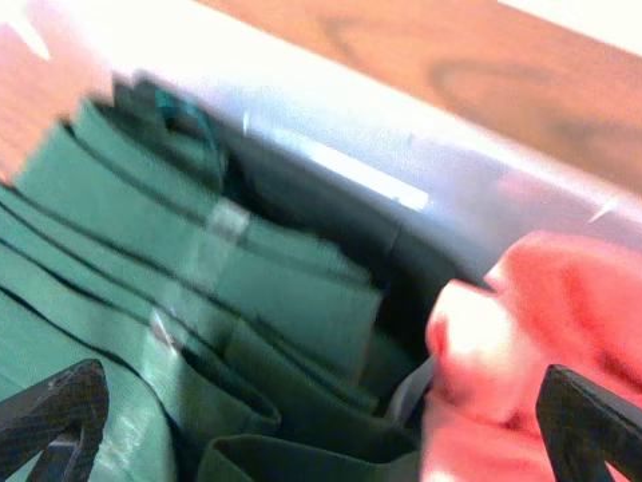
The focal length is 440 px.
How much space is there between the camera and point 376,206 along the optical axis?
0.605ft

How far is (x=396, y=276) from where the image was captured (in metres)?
0.187

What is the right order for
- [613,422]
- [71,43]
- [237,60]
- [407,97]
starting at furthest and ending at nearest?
[407,97], [71,43], [237,60], [613,422]

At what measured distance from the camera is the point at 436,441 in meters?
0.154

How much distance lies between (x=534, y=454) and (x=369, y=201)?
0.109 meters

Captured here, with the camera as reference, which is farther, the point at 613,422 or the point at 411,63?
the point at 411,63

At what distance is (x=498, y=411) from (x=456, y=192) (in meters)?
0.078

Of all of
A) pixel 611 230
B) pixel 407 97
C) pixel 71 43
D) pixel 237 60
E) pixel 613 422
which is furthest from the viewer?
pixel 407 97

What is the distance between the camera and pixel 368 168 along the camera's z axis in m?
0.173

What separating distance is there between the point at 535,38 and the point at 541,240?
10.39 inches

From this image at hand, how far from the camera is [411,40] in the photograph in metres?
0.336

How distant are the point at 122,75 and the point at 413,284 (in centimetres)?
16.5

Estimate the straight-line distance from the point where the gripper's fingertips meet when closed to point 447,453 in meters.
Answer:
0.081

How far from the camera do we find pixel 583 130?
1.003ft

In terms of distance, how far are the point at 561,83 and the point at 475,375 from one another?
0.269 m

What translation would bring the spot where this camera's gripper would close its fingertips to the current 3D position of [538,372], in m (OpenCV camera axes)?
(0.070, 0.008, 0.045)

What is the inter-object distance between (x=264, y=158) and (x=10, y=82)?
0.107 metres

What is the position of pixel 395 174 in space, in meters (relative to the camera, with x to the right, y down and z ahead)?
(0.029, -0.026, 0.169)

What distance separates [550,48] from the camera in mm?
334

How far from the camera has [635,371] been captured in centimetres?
13.3

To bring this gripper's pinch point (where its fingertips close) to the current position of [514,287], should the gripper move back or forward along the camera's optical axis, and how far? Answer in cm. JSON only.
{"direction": "forward", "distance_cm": 5.6}

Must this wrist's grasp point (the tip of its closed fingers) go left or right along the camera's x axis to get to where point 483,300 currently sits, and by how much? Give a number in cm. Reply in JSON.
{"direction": "right", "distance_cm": 5.8}

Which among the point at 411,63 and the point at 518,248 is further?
the point at 411,63

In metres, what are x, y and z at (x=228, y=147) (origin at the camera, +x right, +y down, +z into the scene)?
(-0.041, -0.041, 0.194)

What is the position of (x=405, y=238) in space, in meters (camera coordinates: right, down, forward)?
(0.036, -0.001, 0.182)

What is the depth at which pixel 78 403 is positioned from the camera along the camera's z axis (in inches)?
3.34

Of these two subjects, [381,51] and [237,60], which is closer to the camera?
[237,60]
